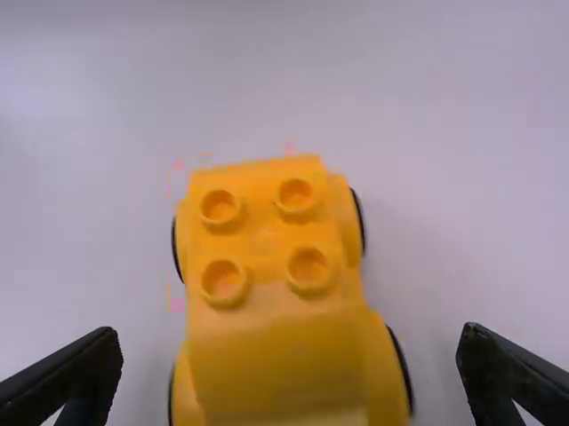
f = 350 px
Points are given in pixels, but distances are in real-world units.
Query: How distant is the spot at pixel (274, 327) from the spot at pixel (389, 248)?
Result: 7.6 centimetres
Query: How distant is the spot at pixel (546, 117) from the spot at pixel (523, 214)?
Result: 5.8 centimetres
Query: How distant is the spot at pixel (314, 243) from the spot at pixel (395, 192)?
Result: 8.1 centimetres
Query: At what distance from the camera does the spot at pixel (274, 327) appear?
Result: 6.9 centimetres
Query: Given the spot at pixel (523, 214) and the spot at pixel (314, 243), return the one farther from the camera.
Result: the spot at pixel (523, 214)
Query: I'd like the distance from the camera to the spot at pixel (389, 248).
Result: 13.2 centimetres
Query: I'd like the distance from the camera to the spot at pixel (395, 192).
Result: 14.5 centimetres
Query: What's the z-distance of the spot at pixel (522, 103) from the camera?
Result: 16.4 centimetres
